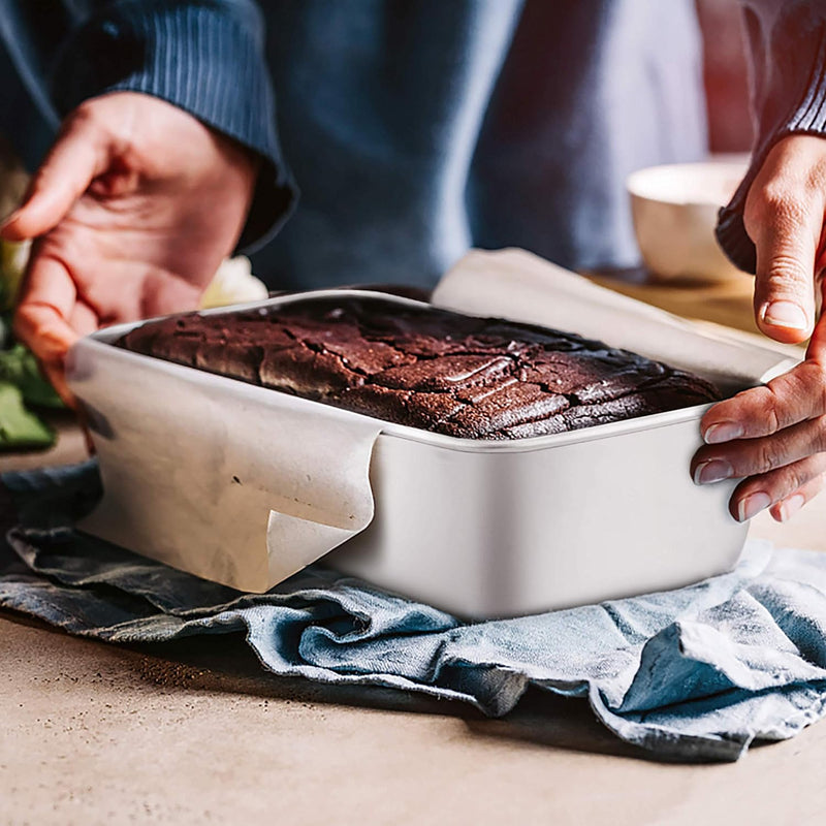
1. Seen from the camera, which is farther off, the white ceramic bowl at [684, 218] or the rectangular loaf pan at [415, 491]?
The white ceramic bowl.
2. How long is the chocolate brownie at [426, 367]? Measure in centimeters.
24.1 centimeters.
3. Guess the length of the rectangular loaf pan at [415, 491]. Measure in centimeters.
24.6 centimeters.
